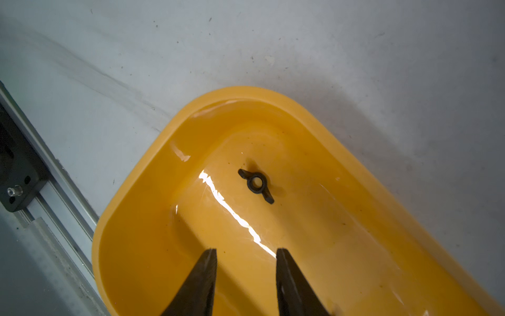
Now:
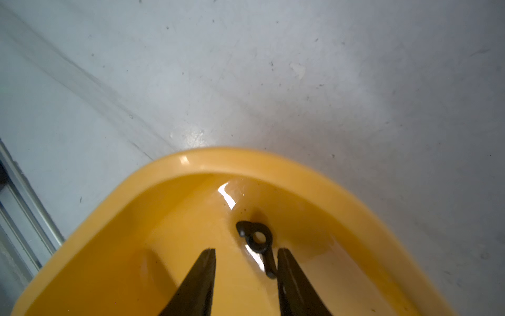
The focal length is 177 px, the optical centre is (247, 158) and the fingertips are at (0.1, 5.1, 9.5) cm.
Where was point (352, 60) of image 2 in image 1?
[304, 49]
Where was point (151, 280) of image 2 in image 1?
[175, 237]
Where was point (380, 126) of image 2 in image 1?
[328, 89]
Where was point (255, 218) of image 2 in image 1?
[252, 168]
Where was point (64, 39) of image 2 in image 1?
[99, 58]
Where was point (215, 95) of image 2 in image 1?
[215, 84]
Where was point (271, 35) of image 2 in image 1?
[250, 39]
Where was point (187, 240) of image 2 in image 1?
[202, 197]
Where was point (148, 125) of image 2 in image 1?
[166, 113]
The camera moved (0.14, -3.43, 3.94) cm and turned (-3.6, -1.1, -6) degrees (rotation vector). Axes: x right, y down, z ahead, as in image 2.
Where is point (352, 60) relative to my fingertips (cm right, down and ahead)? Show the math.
In image 1: (304, 49)
Lens distortion: small
Without the rotation = (304, 49) rotated by (3.6, 1.1, 6) degrees = (322, 39)
Shift in x = 322 - 352 = -30 px
Pixels from centre = 322 - 247 = 75 px
Depth = (focal length * move right - pixels from centre * move ahead) / shift = (177 * 0.14 - 75 * 3.94) / (-30) = (24.78 - 295.5) / (-30) = -270.72 / (-30) = 9.0 cm
Right of the camera: about 5.3 cm
Down from the camera: about -4.6 cm
Offset = (right, down, depth) - fingertips = (5.3, -4.6, 9.0) - (0.1, 5.1, 9.5) = (5.2, -9.7, -0.5) cm
Would closing now pinch that exact spot? no
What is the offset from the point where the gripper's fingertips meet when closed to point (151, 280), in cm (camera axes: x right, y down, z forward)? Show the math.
In image 1: (175, 237)
Lens distortion: small
Without the rotation = (175, 237) rotated by (3.6, 1.1, 6) degrees = (174, 216)
Shift in y = 216 - 280 = -64 px
Pixels from centre = 216 - 158 = 58 px
Depth = (focal length * move down - pixels from centre * move ahead) / shift = (177 * (-3.43) - 58 * 3.94) / (-64) = (-607.11 - 228.52) / (-64) = -835.63 / (-64) = 13.1 cm
Right of the camera: about -7.1 cm
Down from the camera: about 8.5 cm
Offset = (right, down, depth) - fingertips = (-7.1, 8.5, 13.1) - (0.1, 5.1, 9.5) = (-7.2, 3.4, 3.6) cm
Would closing now pinch that exact spot? no
